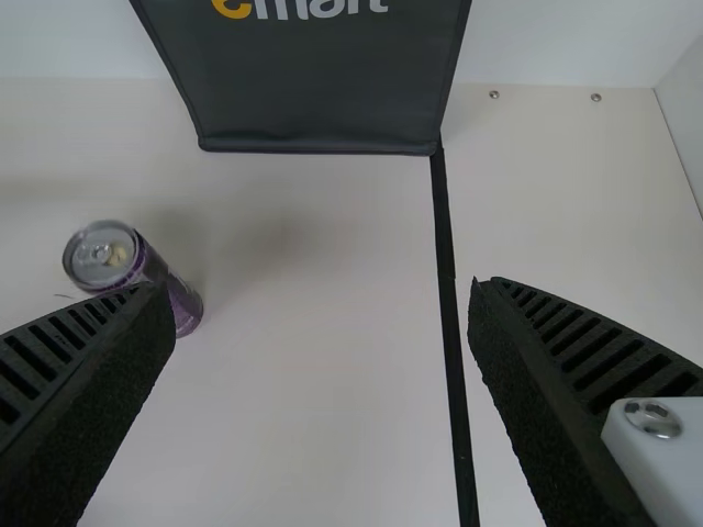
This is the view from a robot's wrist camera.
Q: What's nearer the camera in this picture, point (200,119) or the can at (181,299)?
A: can at (181,299)
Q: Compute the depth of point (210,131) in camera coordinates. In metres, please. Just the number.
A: 0.520
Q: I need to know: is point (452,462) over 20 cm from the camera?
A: Yes
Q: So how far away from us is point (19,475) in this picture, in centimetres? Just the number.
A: 6.2
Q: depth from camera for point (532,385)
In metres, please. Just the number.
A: 0.078
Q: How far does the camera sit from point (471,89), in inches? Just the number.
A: 23.2
